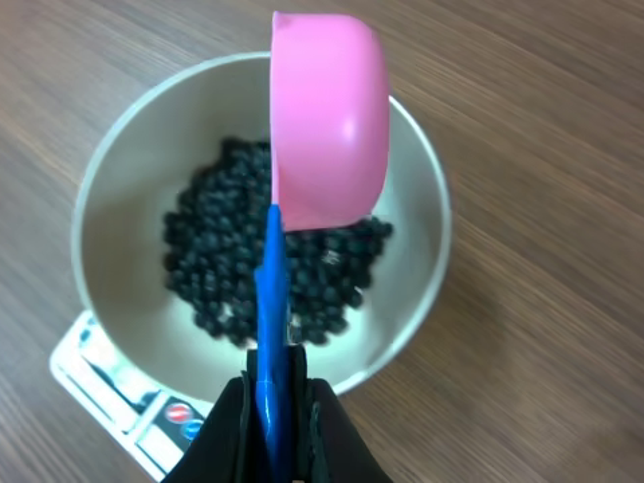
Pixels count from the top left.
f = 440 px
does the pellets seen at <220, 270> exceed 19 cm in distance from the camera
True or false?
True
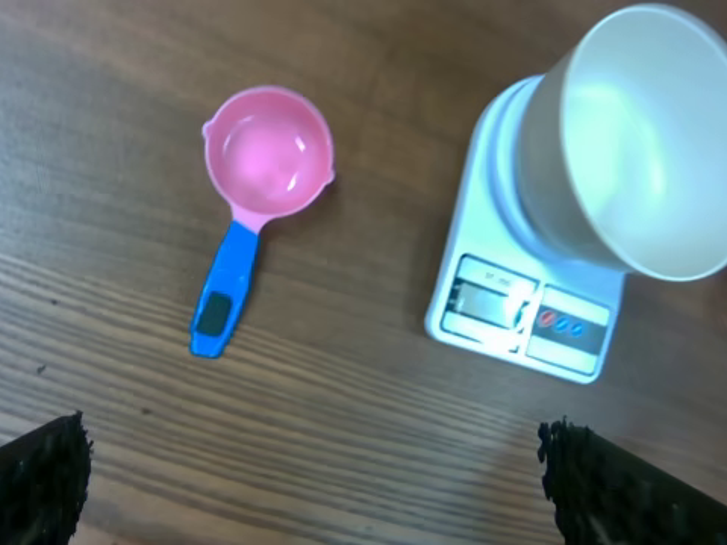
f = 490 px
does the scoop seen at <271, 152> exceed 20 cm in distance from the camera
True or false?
True
